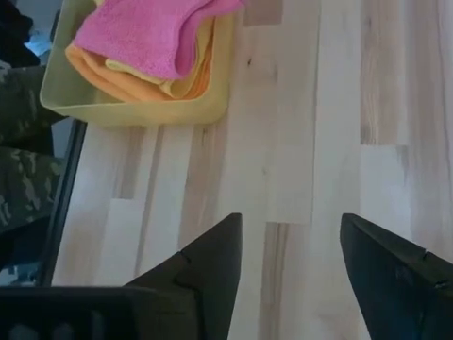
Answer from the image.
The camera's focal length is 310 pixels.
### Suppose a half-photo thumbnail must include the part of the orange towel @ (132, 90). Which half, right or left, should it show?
Left.

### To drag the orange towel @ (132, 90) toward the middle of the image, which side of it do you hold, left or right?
Right.

